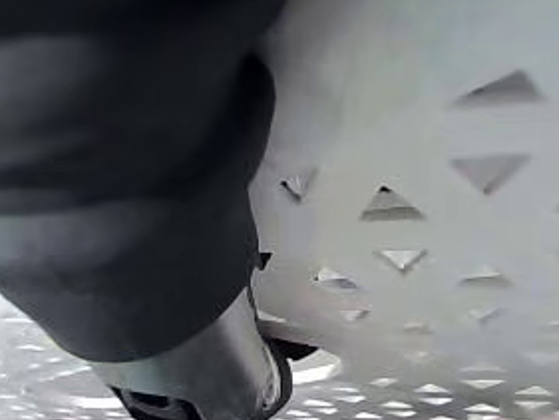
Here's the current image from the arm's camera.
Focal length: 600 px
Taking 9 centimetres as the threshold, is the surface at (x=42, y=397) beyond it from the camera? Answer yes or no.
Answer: Yes.
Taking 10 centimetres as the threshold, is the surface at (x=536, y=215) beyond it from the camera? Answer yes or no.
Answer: No.
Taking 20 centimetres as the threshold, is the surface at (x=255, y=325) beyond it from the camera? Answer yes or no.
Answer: No.
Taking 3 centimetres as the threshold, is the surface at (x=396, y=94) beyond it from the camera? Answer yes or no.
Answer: Yes.
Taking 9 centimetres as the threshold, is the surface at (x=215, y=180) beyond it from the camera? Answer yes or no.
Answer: No.
